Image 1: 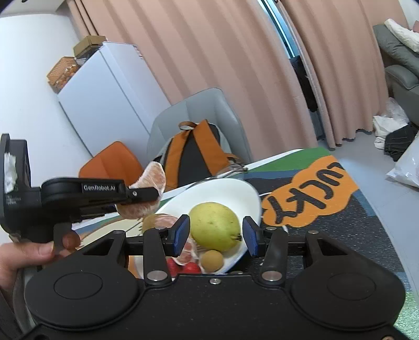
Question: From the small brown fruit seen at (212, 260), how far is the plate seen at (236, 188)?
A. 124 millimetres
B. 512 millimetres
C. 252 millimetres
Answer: A. 124 millimetres

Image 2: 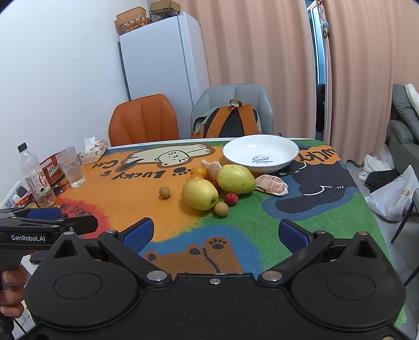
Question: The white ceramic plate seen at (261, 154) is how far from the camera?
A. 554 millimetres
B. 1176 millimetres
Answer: A. 554 millimetres

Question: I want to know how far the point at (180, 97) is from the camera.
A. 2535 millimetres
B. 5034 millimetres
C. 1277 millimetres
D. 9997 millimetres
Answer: C. 1277 millimetres

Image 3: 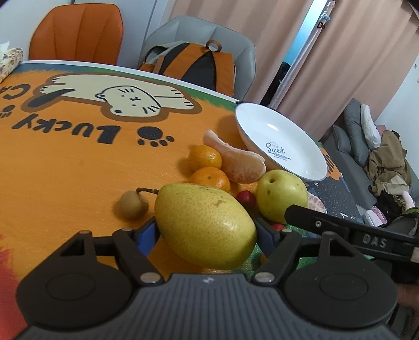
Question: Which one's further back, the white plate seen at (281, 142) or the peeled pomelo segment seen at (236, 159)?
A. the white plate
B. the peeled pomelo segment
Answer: A. the white plate

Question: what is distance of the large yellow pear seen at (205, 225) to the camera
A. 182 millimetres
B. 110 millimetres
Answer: B. 110 millimetres

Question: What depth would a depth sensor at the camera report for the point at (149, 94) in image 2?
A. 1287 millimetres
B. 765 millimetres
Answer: A. 1287 millimetres

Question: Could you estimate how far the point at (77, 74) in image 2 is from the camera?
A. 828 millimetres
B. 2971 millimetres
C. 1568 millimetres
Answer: A. 828 millimetres

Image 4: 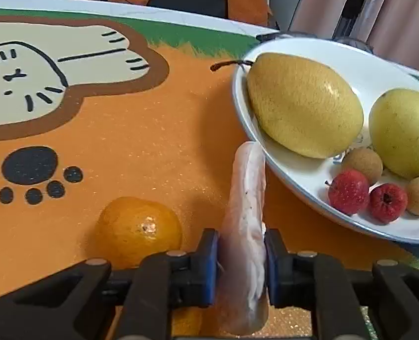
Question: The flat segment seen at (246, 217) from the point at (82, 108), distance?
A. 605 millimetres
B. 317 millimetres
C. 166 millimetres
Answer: C. 166 millimetres

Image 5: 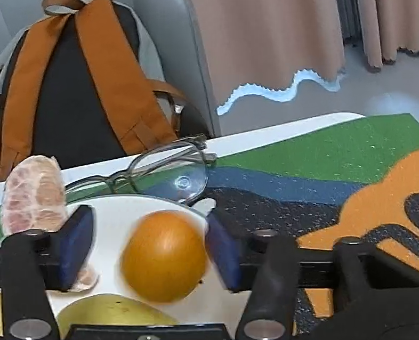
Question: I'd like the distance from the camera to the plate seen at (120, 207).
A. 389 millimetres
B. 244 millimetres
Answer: B. 244 millimetres

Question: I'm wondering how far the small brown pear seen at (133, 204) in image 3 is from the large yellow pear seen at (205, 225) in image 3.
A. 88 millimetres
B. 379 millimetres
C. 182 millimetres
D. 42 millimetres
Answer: A. 88 millimetres

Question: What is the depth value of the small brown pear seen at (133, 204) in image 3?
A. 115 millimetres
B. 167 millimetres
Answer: B. 167 millimetres

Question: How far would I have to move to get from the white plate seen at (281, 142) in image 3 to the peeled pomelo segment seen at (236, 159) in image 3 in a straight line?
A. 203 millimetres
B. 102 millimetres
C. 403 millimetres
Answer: A. 203 millimetres

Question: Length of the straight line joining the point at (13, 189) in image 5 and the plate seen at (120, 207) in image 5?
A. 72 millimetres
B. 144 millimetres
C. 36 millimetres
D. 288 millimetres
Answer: A. 72 millimetres

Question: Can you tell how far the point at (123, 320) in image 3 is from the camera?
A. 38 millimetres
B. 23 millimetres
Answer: A. 38 millimetres

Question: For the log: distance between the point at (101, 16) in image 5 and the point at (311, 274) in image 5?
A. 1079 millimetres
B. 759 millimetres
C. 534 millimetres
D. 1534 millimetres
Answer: C. 534 millimetres

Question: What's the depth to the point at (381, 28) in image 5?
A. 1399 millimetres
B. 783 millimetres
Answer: A. 1399 millimetres

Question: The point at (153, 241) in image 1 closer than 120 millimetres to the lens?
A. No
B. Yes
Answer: B. Yes

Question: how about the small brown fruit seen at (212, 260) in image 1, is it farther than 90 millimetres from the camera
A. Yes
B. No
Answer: A. Yes

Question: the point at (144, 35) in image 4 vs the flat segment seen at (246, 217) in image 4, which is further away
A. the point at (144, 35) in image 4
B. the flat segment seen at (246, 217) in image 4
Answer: A. the point at (144, 35) in image 4

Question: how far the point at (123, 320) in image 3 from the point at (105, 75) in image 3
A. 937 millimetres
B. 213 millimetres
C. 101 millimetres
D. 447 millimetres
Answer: D. 447 millimetres

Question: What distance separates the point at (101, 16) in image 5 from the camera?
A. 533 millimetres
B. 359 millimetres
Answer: A. 533 millimetres

